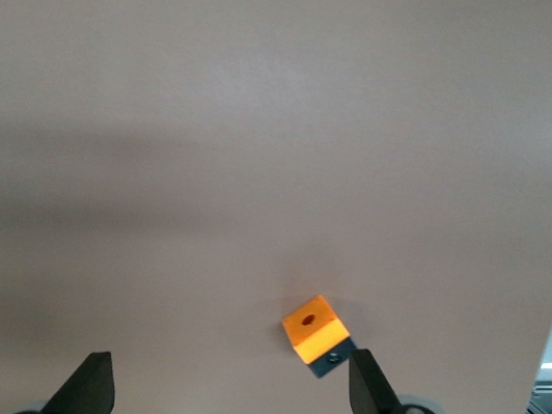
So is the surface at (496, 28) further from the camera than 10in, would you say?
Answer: Yes
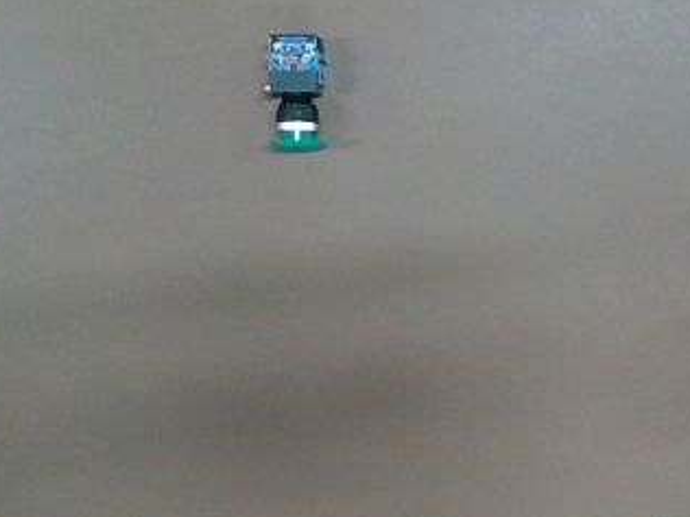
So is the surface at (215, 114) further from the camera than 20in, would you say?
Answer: Yes
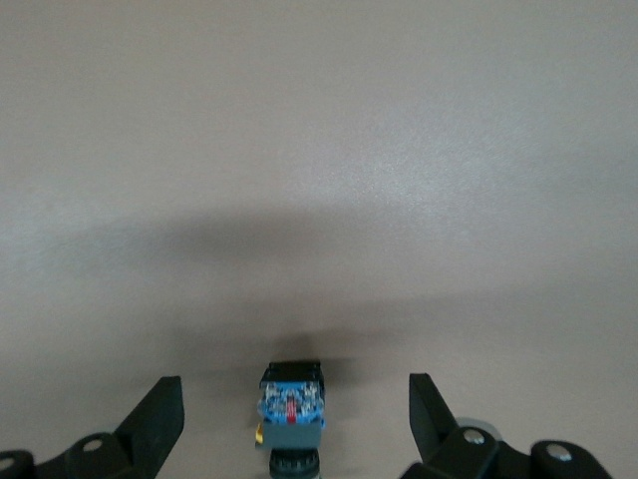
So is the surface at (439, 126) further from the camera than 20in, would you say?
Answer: No
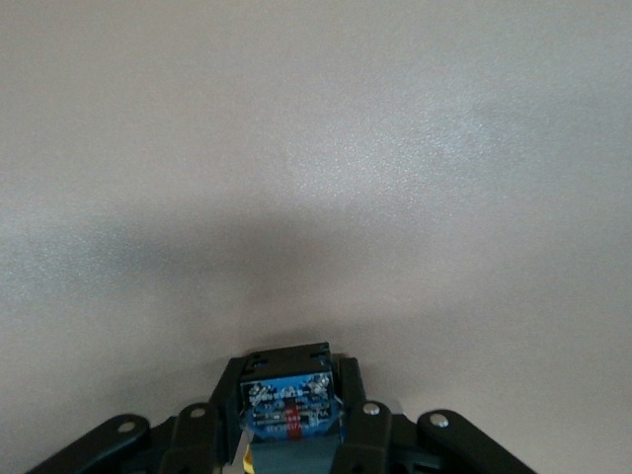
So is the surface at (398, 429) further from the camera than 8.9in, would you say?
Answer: No
